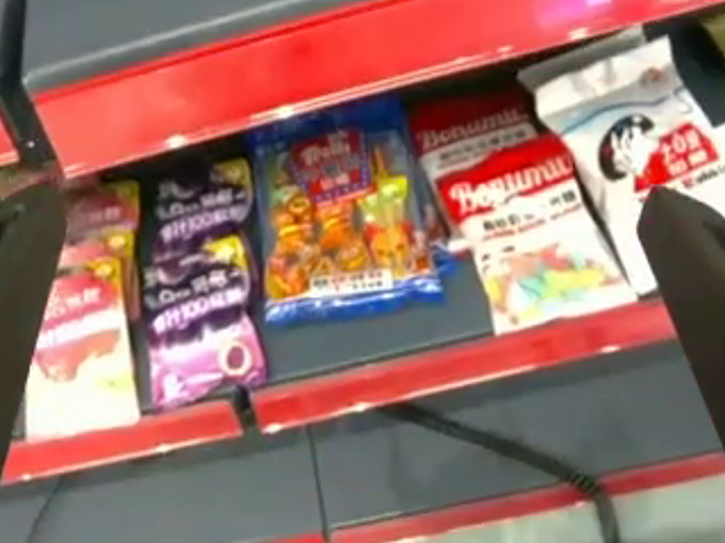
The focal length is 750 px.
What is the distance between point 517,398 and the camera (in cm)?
104.0

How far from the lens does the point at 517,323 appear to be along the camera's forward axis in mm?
669

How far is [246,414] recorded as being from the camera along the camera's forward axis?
26.83 inches

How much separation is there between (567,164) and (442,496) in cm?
49.5

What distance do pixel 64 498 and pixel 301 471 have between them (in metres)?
0.335

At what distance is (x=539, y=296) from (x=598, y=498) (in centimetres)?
44.4

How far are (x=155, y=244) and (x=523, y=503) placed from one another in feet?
1.899

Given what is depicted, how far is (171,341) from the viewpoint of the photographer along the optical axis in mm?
690

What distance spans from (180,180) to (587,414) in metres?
0.614

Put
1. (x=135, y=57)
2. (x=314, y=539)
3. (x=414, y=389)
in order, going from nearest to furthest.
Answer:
(x=135, y=57) → (x=414, y=389) → (x=314, y=539)

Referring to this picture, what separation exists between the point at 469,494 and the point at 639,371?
0.932 ft

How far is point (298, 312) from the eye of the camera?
680 millimetres

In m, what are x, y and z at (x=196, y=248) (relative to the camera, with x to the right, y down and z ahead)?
(-0.166, -0.022, 0.735)

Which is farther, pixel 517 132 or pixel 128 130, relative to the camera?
pixel 517 132

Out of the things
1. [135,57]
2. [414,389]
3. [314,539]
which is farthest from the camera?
[314,539]

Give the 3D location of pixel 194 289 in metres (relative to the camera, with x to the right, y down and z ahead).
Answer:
(-0.163, 0.018, 0.714)

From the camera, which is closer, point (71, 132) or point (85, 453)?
point (71, 132)

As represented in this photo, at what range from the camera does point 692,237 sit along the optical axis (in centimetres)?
11.9

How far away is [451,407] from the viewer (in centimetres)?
104.0

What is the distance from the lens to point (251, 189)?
0.754 m

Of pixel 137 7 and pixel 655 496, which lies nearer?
pixel 137 7

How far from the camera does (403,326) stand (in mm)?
679

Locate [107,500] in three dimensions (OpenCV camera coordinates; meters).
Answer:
(-0.353, 0.318, 1.021)
